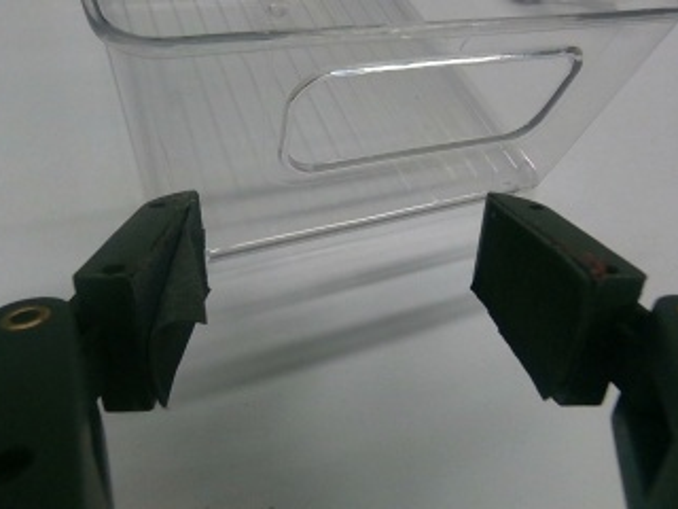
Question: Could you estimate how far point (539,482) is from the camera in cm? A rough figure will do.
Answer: about 14 cm

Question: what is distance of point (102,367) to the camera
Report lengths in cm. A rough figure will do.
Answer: about 7 cm

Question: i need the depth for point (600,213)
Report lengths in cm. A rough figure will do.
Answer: about 20 cm

